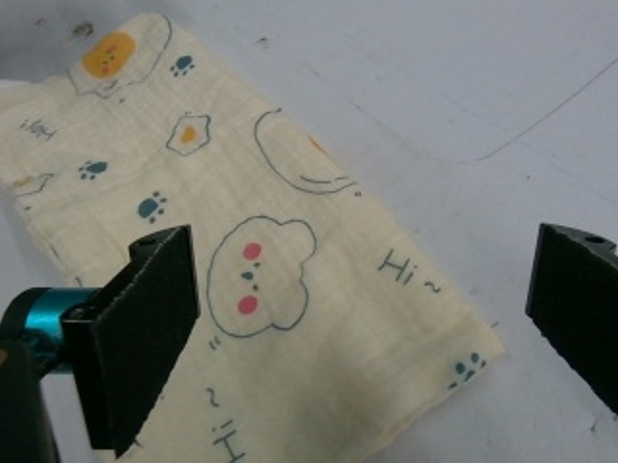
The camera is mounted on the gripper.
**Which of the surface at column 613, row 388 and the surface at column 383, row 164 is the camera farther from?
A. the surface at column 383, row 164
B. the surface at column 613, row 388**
A

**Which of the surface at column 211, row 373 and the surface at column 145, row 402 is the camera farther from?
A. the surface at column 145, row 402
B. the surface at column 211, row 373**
B

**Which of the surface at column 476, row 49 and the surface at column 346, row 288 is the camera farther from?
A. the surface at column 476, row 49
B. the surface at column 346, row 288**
A

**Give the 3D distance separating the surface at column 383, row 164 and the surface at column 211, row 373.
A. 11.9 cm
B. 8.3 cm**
A

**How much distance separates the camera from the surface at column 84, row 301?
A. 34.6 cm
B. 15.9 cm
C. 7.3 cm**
C

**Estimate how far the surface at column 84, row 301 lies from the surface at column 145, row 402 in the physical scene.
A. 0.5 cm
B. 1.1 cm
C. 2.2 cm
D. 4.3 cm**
C

